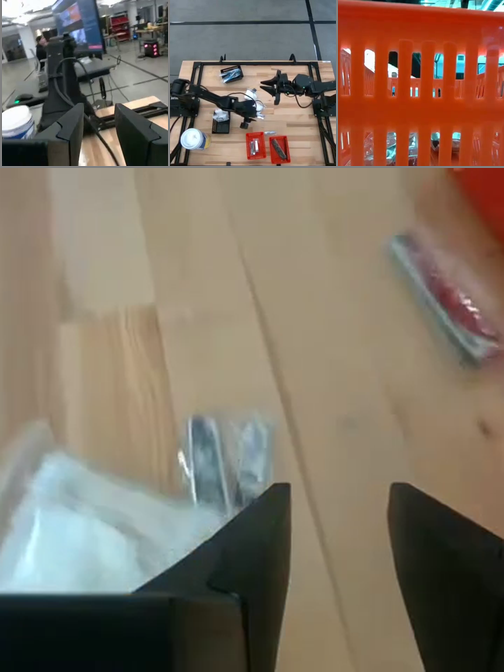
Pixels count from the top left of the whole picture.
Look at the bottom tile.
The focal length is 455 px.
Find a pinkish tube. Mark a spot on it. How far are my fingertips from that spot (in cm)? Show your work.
Where the fingertips would meet: at (347, 503), depth ≈ 11.0 cm
Pinkish tube: at (445, 297), depth ≈ 20.3 cm
Forward = object depth − fingertip depth = 20.3 − 11.0 = 9.3 cm
Right of the fingertips ≈ 5.3 cm
Down from the fingertips ≈ -7.6 cm
Total distance = √(forward² + right² + down²) = √(9.3² + 5.3² + (-7.6)²) = 13.1 cm
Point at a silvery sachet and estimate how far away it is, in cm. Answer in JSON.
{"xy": [227, 457], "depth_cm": 17.9}
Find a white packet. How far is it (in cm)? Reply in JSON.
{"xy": [65, 535], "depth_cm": 16.0}
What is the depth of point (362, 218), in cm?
23.0
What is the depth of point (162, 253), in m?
0.22
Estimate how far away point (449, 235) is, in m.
0.23
